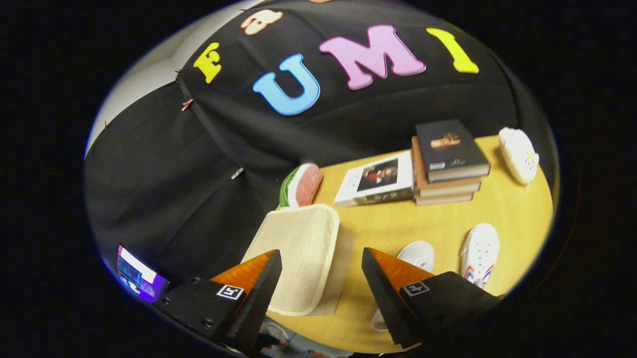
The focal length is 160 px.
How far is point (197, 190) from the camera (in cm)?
86.8
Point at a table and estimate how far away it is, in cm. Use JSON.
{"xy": [438, 223], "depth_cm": 34.0}
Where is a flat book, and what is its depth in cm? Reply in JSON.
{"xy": [378, 180], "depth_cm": 51.8}
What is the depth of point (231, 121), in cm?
88.5
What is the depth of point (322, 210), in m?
0.354
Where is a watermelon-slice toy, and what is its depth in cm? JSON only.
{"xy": [301, 185], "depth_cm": 66.6}
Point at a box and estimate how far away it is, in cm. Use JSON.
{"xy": [298, 256], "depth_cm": 27.9}
